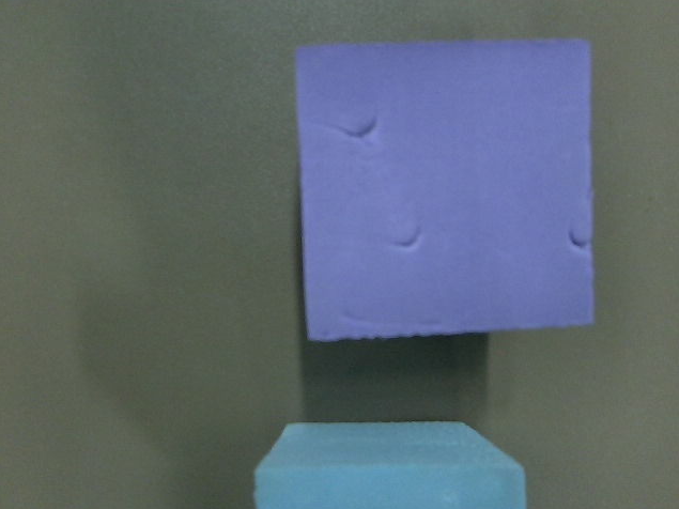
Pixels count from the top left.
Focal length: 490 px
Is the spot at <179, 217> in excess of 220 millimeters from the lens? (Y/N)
N
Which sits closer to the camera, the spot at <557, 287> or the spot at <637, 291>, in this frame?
In this photo, of the spot at <557, 287> and the spot at <637, 291>, the one closer to the camera is the spot at <557, 287>.
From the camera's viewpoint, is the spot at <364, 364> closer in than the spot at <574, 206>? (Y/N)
N
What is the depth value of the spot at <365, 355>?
Relative to the camera, the spot at <365, 355> sits at a depth of 165 millimeters.
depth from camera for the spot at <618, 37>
In camera coordinates, the spot at <618, 37> has a depth of 160 millimeters.
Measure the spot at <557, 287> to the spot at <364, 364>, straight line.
The vector from the spot at <557, 287> to the spot at <364, 364> has a length of 78 millimeters.
